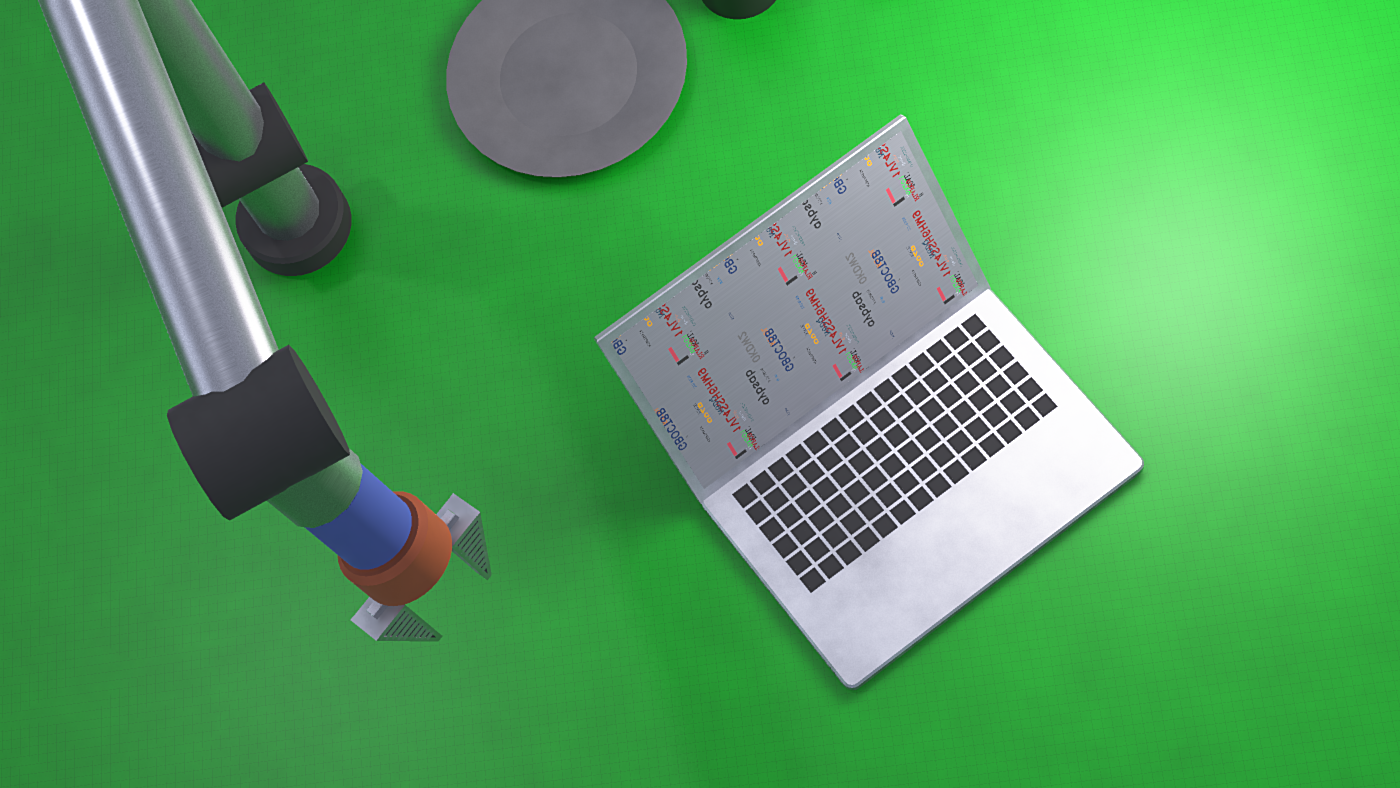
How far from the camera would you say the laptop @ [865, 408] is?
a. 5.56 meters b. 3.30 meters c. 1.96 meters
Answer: c
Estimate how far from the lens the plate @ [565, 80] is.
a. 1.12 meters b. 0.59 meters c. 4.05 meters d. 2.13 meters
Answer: d
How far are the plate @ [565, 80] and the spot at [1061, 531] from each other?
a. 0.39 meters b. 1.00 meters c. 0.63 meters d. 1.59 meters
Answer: c
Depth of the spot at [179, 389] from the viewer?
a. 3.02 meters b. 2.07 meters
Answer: b
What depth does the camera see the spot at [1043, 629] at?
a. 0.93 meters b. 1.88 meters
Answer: b
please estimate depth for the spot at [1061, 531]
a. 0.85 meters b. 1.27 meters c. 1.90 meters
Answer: c
